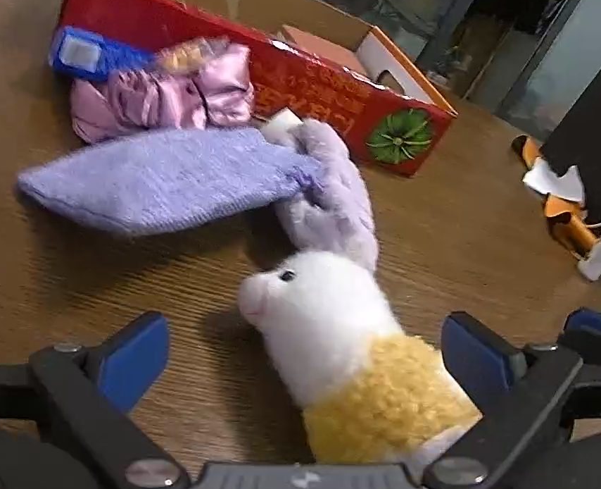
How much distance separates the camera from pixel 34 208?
0.738 ft

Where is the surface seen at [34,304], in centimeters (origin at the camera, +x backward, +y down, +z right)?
(-19.0, 2.6, -10.5)

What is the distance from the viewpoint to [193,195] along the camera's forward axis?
21.9 centimetres

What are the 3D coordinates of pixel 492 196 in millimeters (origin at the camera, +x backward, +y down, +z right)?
(-550, -50, 210)

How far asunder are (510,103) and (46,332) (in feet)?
9.166

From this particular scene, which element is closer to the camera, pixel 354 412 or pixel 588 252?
pixel 354 412

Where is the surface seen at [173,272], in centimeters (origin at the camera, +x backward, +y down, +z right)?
(-24.3, 1.4, -6.0)

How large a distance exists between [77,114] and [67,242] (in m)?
0.093

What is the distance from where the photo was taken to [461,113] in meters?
0.771

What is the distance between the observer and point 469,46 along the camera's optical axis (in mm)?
3033

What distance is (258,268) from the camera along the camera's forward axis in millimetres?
276

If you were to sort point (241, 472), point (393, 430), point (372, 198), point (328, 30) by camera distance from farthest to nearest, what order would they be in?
point (328, 30)
point (372, 198)
point (393, 430)
point (241, 472)

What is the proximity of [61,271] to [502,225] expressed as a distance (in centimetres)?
42.2

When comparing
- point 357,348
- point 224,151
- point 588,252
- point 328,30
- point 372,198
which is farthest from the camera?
point 328,30

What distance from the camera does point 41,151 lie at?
0.255 metres

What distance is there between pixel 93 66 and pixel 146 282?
146mm

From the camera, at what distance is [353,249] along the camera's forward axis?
282mm

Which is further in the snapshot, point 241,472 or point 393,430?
point 393,430

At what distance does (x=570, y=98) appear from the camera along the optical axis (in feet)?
8.429

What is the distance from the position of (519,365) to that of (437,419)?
0.242 feet

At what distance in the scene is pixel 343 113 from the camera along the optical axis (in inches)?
15.92

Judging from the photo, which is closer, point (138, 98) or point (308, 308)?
point (308, 308)

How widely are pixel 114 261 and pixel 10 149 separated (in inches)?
3.52
